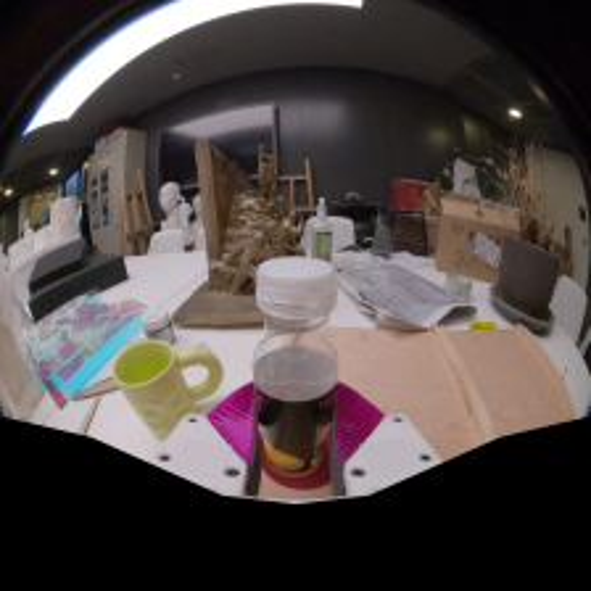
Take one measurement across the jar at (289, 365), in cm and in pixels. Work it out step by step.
Real size ≈ 3.8 cm
Edges: (254, 365), (336, 365)
Size in the image = 336 − 254 = 82 px
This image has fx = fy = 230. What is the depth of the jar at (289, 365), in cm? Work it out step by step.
Distance from the camera = focal length × real size / size in the image = 230 × 3.8 / 82 = 10.7 cm
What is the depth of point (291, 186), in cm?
214.6
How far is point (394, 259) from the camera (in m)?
0.853
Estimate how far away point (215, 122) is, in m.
1.882
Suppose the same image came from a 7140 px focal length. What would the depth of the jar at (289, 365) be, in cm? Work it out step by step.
Distance from the camera = focal length × real size / size in the image = 7140 × 3.8 / 82 = 330.9 cm
